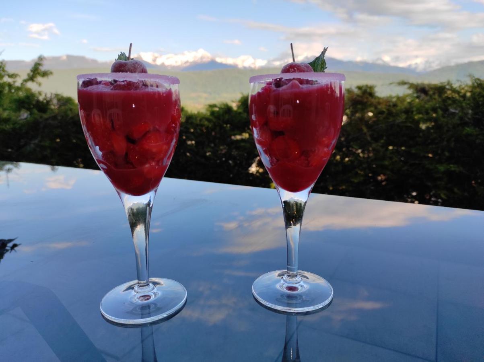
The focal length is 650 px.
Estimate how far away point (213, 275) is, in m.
0.507
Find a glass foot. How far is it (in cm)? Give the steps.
Location: (143, 302)
Opposite edges: (100, 309), (186, 294)
Size in pixels = √((186 − 100)² + (309 − 294)²) = 87 px
Real size ≈ 6.2 cm
Depth = focal length × real size / size in pixels = 650 × 6.2 / 87 = 46.3 cm
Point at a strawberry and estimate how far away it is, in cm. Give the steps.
Location: (155, 144)
Opposite edges: (137, 145), (171, 143)
Size in pixels = √((171 − 137)² + (145 − 143)²) = 34 px
Real size ≈ 2.4 cm
Depth = focal length × real size / size in pixels = 650 × 2.4 / 34 = 45.9 cm
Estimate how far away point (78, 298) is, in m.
0.471
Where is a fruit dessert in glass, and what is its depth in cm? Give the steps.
Location: (133, 171)
Opposite edges: (122, 53), (147, 322)
Size in pixels = √((147 − 122)² + (322 − 53)²) = 270 px
Real size ≈ 19.2 cm
Depth = focal length × real size / size in pixels = 650 × 19.2 / 270 = 46.2 cm
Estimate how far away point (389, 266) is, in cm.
52.6
